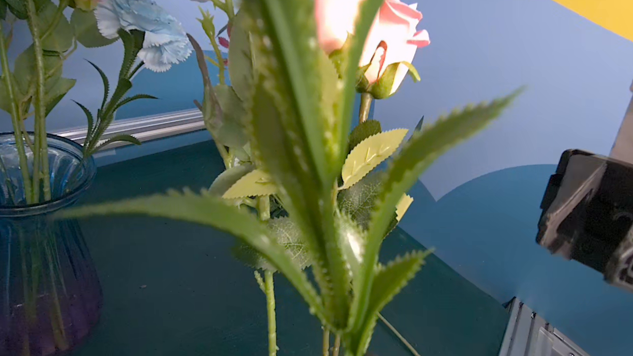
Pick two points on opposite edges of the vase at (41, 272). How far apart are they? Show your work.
Actual size ≈ 22.0 cm
Edges: (2, 133), (64, 352)
Apparent size = √((64 - 2)² + (352 - 133)²) = 228 px
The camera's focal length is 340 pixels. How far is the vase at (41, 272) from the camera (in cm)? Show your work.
Distance from the camera = focal length × actual size / apparent size = 340 × 22.0 / 228 = 32.8 cm
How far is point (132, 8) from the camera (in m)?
0.269
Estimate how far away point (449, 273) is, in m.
0.702
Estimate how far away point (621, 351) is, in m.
0.640
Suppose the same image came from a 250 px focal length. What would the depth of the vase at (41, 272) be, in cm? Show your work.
Distance from the camera = focal length × actual size / apparent size = 250 × 22.0 / 228 = 24.1 cm
